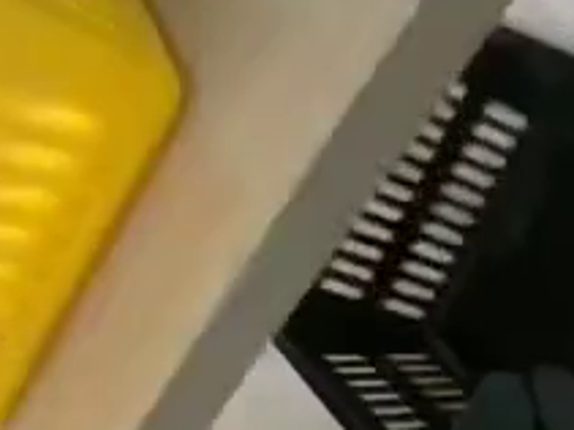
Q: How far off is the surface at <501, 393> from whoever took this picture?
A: about 9.4 centimetres
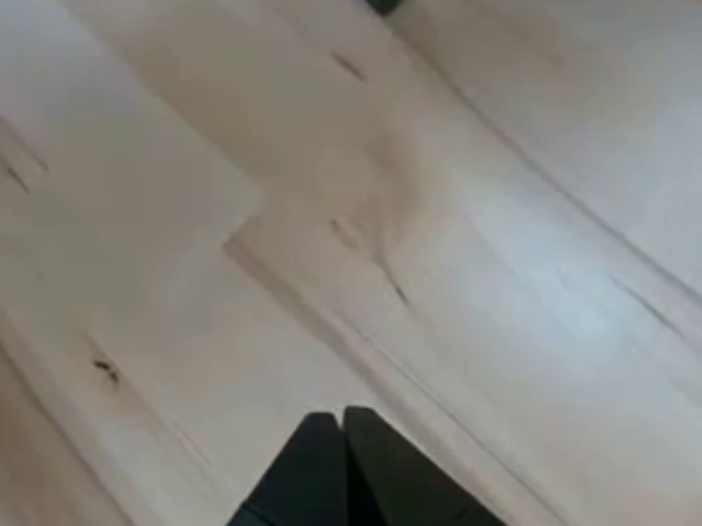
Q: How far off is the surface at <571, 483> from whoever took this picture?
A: about 19.0 centimetres
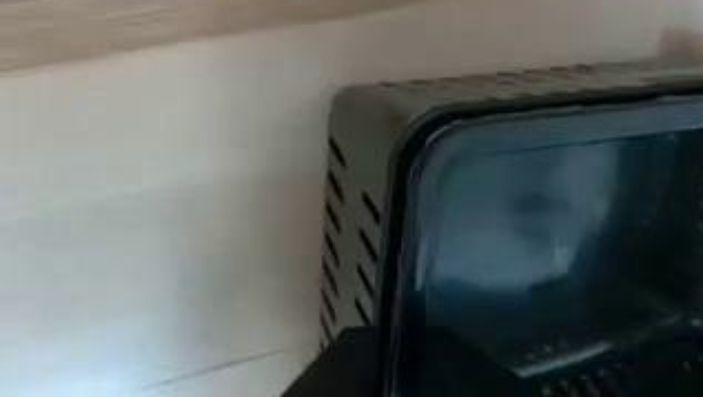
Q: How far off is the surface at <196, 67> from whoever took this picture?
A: about 12.8 centimetres
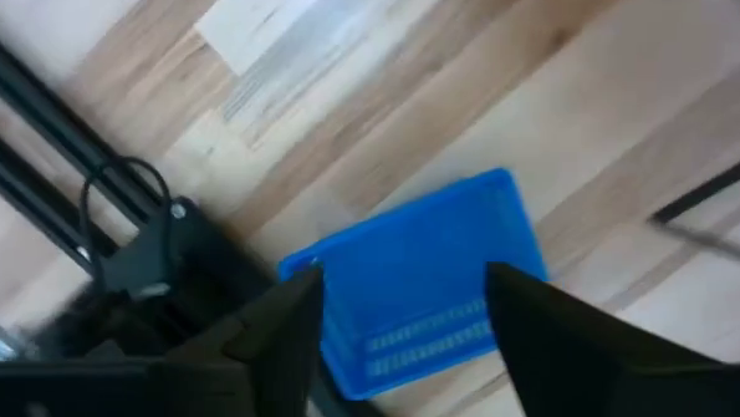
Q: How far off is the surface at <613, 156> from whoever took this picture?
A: about 29.2 centimetres
